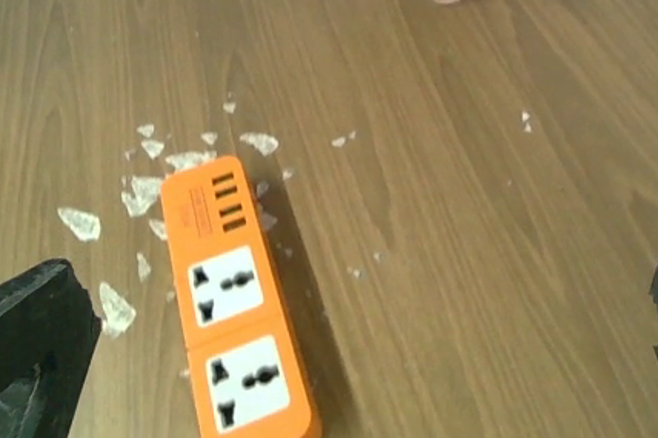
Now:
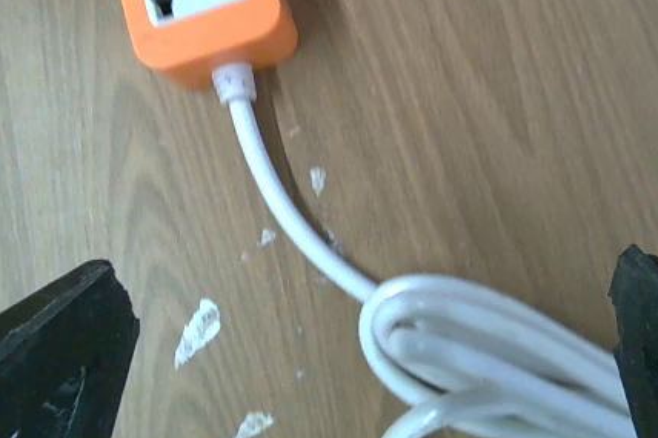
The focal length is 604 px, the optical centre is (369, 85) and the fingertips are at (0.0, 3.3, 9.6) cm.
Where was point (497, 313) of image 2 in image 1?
out of view
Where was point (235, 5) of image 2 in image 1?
[279, 413]
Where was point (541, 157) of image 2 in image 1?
out of view
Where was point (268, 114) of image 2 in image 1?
out of view
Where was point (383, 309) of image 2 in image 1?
out of view
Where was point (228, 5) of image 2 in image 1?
[274, 414]
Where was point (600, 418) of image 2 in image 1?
out of view
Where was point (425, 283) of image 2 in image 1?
out of view
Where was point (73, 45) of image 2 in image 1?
out of view
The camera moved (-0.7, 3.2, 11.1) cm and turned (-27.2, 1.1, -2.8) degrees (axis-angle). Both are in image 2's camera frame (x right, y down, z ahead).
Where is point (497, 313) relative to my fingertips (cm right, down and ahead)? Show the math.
In image 1: out of view, so can't triangulate
Estimated depth ~ 17.8 cm
Right of the camera = (x - centre x) * depth / focal length = (497 - 369) * 17.8 / 604 = 3.8 cm
Down from the camera = (y - centre y) * depth / focal length = (313 - 85) * 17.8 / 604 = 6.7 cm
Offset = (right, down, depth) - fingertips = (3.8, 6.7, 17.8) - (0.0, 3.3, 9.6) = (3.8, 3.4, 8.2) cm
Between the fingers? no
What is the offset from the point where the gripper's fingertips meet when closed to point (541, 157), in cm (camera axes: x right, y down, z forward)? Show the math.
In image 1: out of view, so can't triangulate
Estimated depth ~ 20.6 cm
Right of the camera = (x - centre x) * depth / focal length = (541 - 369) * 20.6 / 604 = 5.9 cm
Down from the camera = (y - centre y) * depth / focal length = (157 - 85) * 20.6 / 604 = 2.5 cm
Offset = (right, down, depth) - fingertips = (5.9, 2.5, 20.6) - (0.0, 3.3, 9.6) = (5.9, -0.8, 11.0) cm
Between the fingers? no
